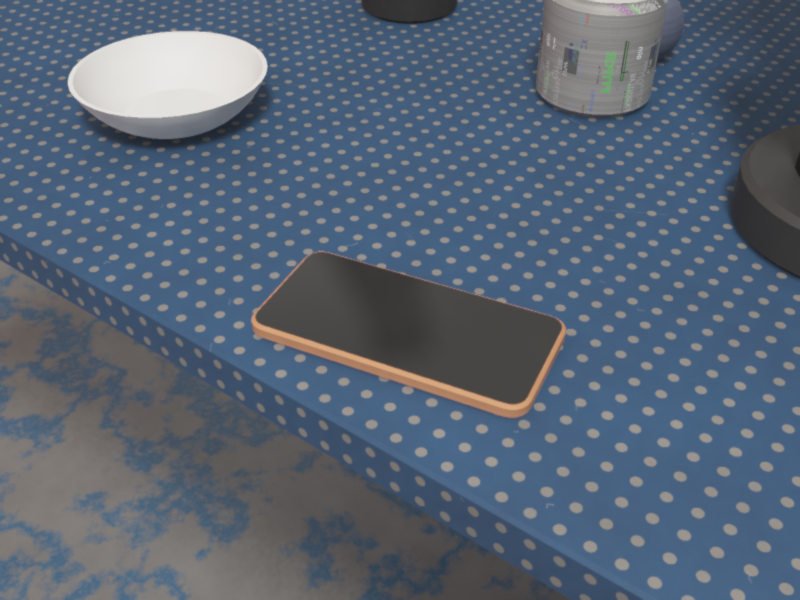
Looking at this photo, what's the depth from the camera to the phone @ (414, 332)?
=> about 47.1 centimetres
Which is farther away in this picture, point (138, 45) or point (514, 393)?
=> point (138, 45)
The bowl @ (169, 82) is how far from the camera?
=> about 68.9 centimetres
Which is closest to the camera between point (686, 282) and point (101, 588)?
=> point (686, 282)
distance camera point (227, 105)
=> about 60.6 centimetres
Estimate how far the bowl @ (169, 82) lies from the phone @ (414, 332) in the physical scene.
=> about 33.2 centimetres
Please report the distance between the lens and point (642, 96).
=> about 65.9 centimetres
